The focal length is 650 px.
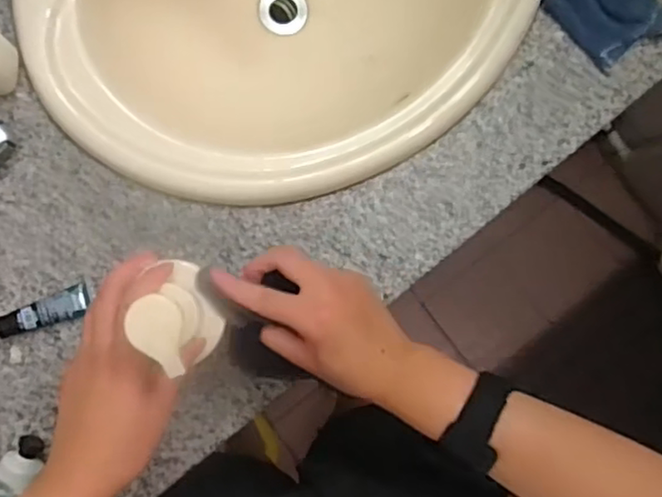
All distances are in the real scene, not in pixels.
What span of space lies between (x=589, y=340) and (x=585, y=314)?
0.06m

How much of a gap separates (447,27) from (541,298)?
852mm

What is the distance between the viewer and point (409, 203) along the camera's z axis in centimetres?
60.8

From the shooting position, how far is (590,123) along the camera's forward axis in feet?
2.05

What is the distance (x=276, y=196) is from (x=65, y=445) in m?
0.28

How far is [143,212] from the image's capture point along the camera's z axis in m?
0.58

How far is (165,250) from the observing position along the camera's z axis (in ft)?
1.91

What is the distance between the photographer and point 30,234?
567 mm

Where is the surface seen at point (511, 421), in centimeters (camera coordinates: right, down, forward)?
(11.5, 11.0, 43.9)

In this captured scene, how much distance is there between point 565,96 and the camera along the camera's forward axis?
0.62 metres

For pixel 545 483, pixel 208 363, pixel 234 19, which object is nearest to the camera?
pixel 545 483

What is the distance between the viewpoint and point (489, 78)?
614 millimetres

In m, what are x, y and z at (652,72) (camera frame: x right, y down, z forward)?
(0.306, -0.171, 0.632)

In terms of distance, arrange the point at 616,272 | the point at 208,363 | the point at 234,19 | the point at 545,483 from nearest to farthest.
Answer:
the point at 545,483 < the point at 208,363 < the point at 234,19 < the point at 616,272

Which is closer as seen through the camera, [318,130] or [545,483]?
[545,483]

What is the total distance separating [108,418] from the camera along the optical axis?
1.359 feet

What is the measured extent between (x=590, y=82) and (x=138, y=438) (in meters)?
0.51

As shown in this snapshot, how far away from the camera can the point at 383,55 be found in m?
0.76

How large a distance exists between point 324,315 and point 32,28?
0.38 meters

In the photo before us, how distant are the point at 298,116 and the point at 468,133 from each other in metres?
0.27

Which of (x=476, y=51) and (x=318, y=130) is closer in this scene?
(x=476, y=51)

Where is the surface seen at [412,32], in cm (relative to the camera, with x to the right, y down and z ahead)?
(9.2, -25.1, 73.5)

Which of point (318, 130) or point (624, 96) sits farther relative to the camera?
point (318, 130)
